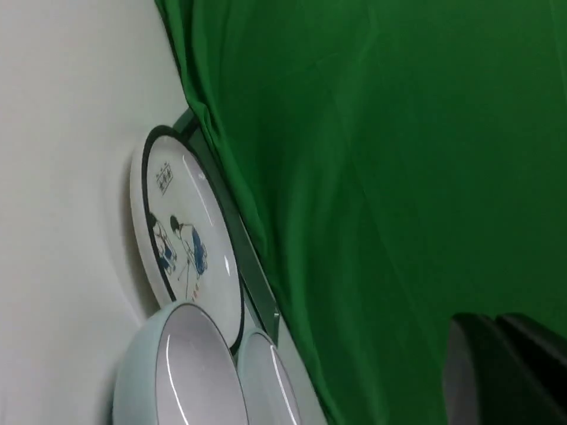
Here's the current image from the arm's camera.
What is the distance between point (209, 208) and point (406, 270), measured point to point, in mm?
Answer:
318
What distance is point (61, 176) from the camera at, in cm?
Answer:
32.4
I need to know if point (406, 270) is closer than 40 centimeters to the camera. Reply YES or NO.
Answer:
NO
